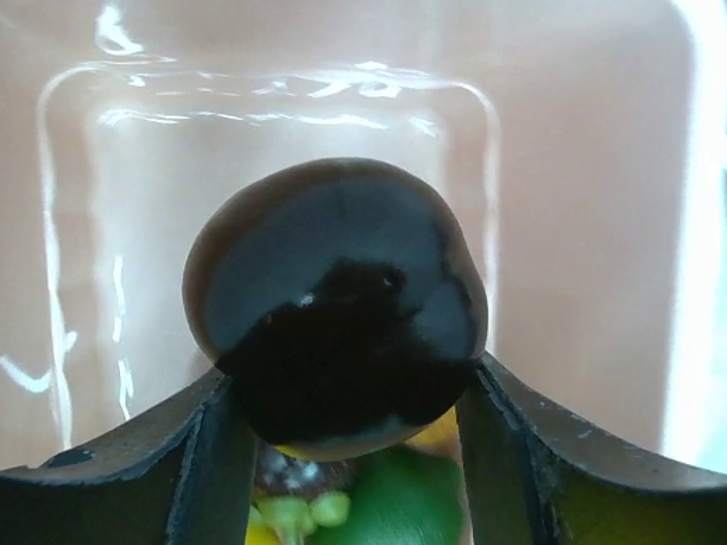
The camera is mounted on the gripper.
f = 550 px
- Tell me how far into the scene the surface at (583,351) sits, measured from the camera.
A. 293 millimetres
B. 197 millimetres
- B. 197 millimetres
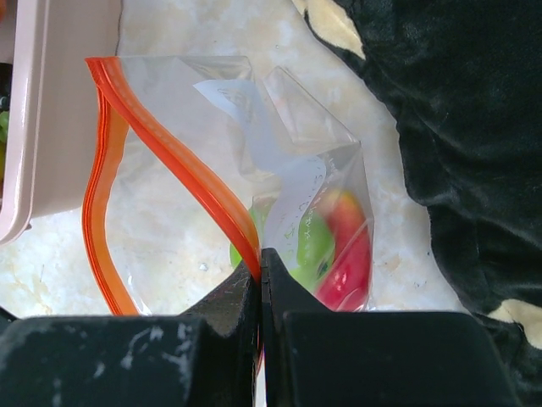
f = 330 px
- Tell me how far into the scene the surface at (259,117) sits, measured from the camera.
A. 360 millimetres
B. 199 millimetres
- A. 360 millimetres
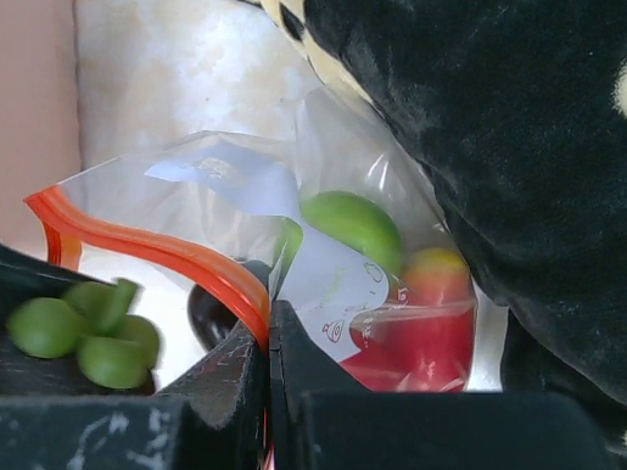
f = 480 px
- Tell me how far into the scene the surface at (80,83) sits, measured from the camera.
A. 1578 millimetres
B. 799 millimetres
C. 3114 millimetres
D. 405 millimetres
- D. 405 millimetres
